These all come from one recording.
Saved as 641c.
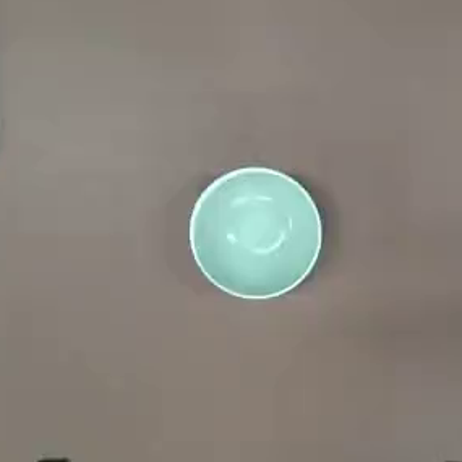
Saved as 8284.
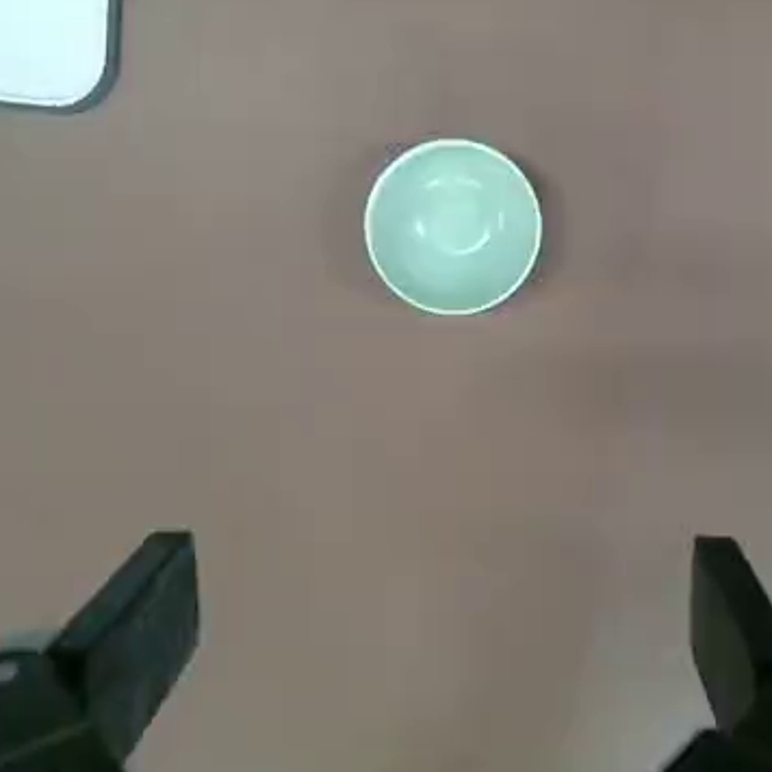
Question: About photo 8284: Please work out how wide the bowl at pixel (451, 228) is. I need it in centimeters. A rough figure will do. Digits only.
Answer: 13

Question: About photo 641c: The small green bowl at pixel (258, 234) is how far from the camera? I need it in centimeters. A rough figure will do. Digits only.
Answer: 62

